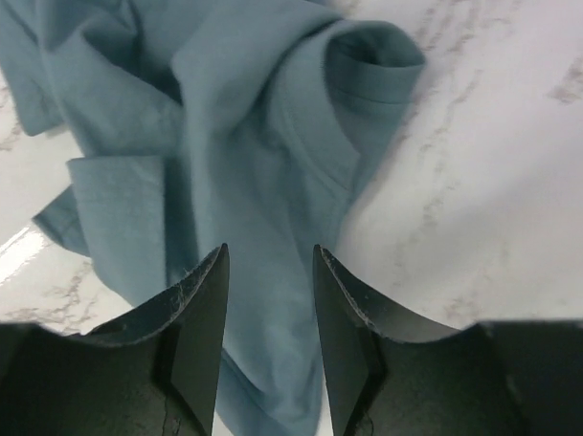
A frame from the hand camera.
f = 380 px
[INFO] distance camera to the slate blue-grey cloth t-shirt at [233, 111]: 20.7 centimeters.
[INFO] the slate blue-grey cloth t-shirt at [233, 111] side relative to gripper (left/right): Left.
